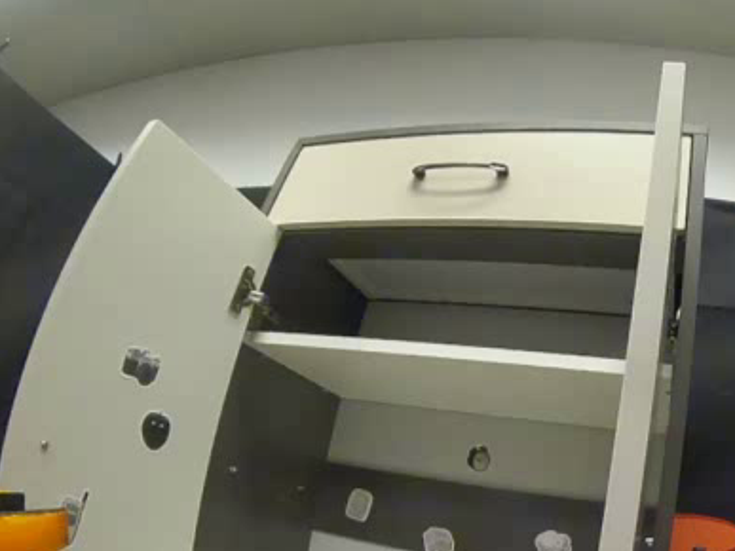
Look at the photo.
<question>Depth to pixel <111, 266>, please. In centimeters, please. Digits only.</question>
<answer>63.0</answer>
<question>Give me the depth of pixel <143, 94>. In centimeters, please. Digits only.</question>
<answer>341.8</answer>
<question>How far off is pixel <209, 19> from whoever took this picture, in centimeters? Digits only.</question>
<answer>295.7</answer>
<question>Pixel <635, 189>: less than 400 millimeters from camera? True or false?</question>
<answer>False.</answer>
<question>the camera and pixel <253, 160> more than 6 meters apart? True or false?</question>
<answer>False.</answer>
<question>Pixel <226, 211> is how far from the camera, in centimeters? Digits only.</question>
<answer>76.2</answer>
